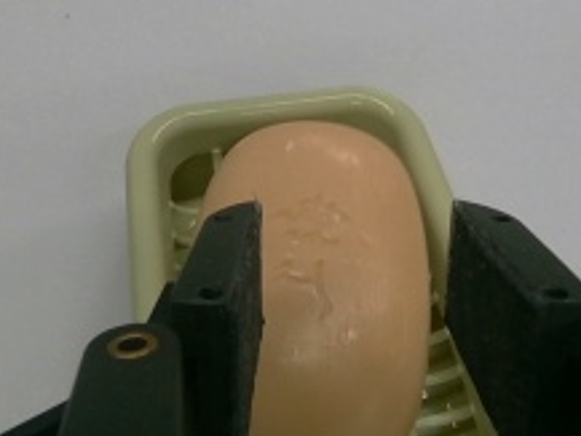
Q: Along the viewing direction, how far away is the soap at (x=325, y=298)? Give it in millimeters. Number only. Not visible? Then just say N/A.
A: 103
